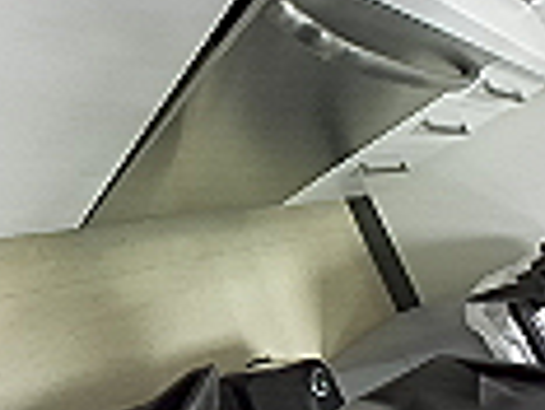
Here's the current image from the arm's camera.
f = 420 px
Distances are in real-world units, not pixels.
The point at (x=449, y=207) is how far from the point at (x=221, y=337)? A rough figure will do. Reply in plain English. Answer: Straight line: 89 cm.
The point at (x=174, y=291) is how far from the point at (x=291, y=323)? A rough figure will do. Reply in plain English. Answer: Straight line: 39 cm.
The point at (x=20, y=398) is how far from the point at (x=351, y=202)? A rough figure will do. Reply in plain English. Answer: Straight line: 129 cm.
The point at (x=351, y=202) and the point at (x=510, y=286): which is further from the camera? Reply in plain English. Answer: That's the point at (x=351, y=202).
